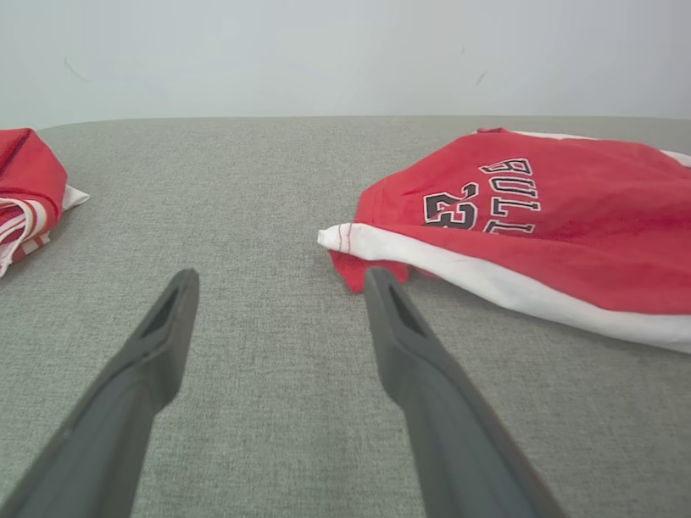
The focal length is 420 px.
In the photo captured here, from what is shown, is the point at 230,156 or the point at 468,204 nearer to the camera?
the point at 468,204

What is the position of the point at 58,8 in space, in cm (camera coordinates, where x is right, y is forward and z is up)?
(-39.4, 50.7, 35.1)

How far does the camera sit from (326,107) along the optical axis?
626 mm

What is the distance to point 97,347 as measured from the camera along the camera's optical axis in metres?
0.185

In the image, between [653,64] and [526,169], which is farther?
[653,64]

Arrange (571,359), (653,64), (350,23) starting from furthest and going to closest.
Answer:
1. (653,64)
2. (350,23)
3. (571,359)

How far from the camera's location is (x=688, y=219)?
236 mm

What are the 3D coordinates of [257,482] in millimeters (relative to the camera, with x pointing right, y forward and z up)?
(-34, 153, -87)

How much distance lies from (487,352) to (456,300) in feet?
0.103

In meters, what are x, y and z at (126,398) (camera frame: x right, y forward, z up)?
(-0.038, 0.066, -0.025)

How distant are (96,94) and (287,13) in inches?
12.26

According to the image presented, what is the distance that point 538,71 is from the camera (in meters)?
0.630

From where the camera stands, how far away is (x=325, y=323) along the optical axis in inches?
8.11

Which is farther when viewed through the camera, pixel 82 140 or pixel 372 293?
pixel 82 140

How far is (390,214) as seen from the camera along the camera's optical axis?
249mm

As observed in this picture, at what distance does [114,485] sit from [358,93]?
2.068 feet

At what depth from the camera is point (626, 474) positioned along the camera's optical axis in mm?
172

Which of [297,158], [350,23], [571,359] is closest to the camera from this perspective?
[571,359]

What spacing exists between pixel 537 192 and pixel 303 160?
6.77 inches

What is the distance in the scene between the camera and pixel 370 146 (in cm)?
36.5

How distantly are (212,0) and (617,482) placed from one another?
630 millimetres

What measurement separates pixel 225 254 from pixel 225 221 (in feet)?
0.110

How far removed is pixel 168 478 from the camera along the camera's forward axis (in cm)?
14.9
